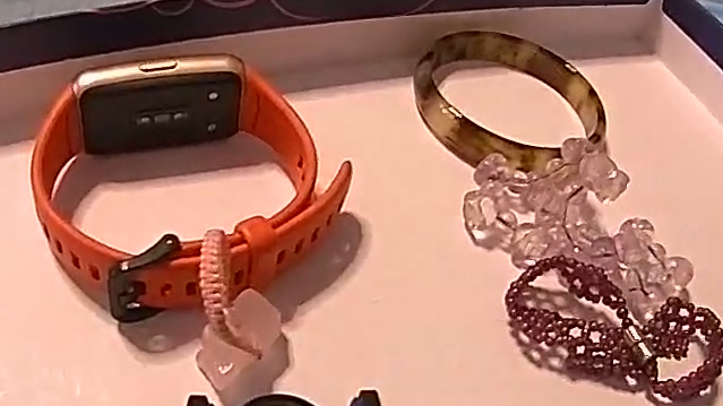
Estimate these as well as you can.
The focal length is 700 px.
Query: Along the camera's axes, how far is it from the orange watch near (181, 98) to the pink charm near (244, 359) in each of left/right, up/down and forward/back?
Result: Right 17 mm, then down 57 mm, then back 31 mm.
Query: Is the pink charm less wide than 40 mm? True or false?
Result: True.
